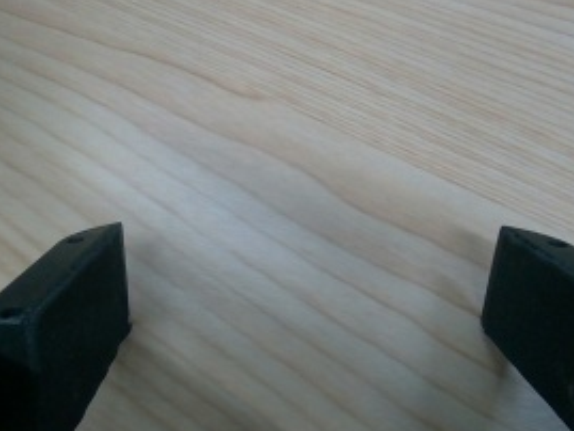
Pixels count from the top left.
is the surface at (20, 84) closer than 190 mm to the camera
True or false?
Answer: true
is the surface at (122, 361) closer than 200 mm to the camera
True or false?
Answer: true
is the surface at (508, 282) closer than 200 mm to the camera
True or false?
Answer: true
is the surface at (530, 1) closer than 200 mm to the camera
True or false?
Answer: true
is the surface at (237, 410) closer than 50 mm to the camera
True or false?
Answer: false
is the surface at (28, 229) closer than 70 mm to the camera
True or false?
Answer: false
